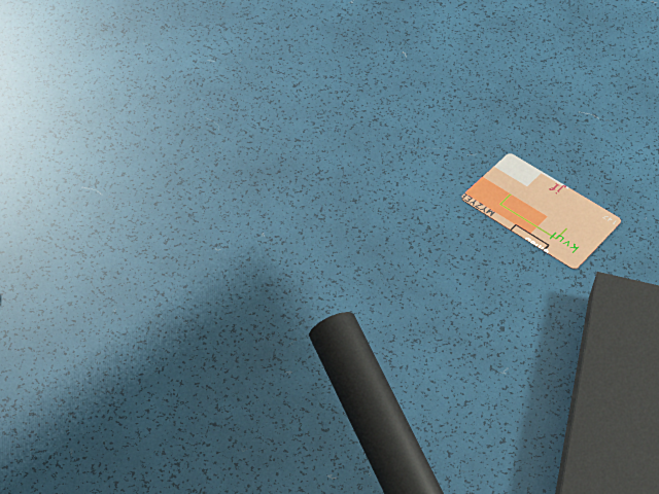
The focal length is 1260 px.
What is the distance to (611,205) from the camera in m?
0.79

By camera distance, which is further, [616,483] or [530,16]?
[530,16]

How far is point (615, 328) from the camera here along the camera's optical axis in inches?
27.14

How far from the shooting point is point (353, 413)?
0.52m

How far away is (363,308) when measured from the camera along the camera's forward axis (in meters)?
0.72

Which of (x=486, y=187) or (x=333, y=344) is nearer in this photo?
(x=333, y=344)

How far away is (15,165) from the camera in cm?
78.6

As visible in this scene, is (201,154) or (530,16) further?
(530,16)

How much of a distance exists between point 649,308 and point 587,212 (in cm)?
9.8

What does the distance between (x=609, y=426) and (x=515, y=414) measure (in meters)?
0.06

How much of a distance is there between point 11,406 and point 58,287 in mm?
81

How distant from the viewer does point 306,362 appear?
2.292 feet

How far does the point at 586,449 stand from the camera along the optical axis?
639 millimetres

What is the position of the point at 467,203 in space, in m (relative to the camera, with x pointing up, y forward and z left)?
(0.027, 0.780, -0.086)

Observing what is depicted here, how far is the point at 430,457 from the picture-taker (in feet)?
2.17

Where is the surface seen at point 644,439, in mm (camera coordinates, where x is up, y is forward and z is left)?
(-99, 644, -161)

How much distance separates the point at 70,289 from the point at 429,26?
327mm
